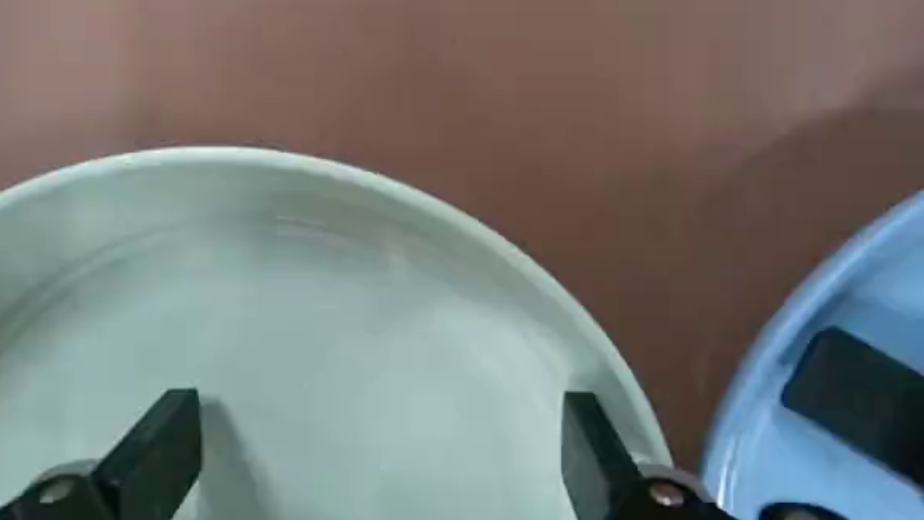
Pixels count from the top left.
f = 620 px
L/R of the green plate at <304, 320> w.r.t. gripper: Left.
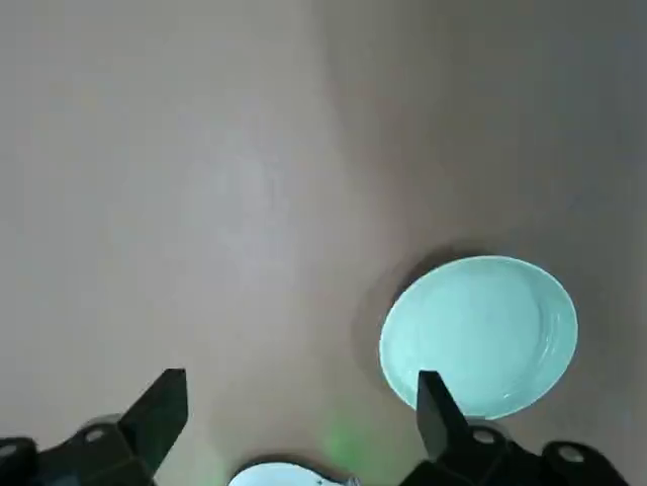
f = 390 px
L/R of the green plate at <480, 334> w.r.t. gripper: Right.
